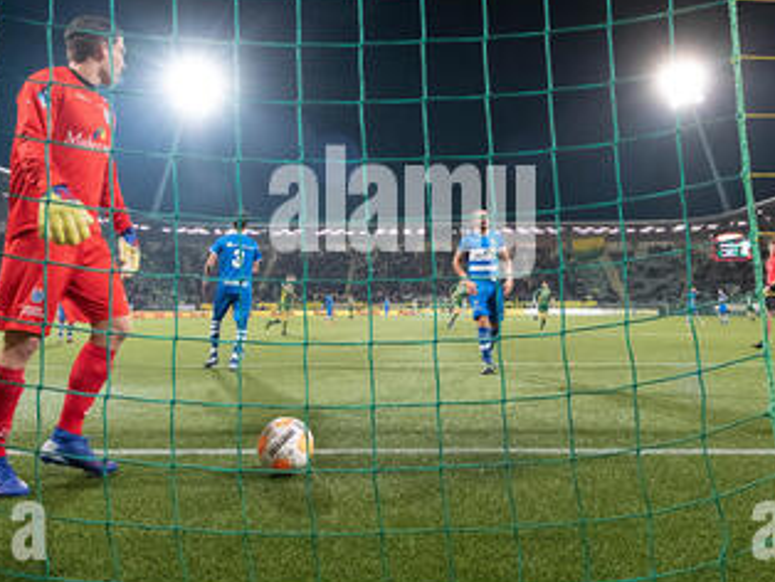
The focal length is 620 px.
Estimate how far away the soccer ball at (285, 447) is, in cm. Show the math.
Opposite edges: (257, 444), (314, 444)
Real size ≈ 29.3 cm
Apparent size = 314 - 257 = 57 px
Distance from the camera = focal length · real size / apparent size = 620 · 29.3 / 57 = 318.7 cm
